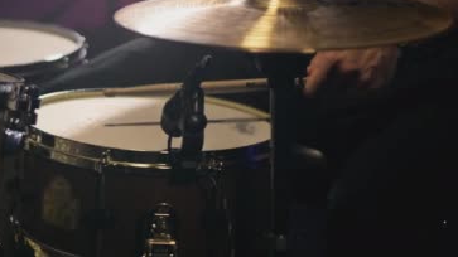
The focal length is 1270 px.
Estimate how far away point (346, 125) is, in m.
1.714
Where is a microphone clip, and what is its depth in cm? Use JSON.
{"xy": [187, 119], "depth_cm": 138.4}
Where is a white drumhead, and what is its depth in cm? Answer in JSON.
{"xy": [145, 110], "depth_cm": 165.5}
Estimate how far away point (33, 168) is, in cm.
152.5
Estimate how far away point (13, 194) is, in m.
1.519
